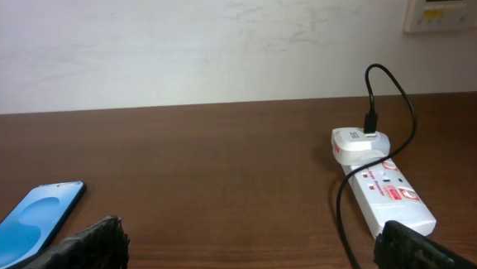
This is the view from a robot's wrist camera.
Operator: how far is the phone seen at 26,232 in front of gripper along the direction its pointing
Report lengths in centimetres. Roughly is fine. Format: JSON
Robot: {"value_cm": 16}
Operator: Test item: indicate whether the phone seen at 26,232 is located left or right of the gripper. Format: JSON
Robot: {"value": "left"}
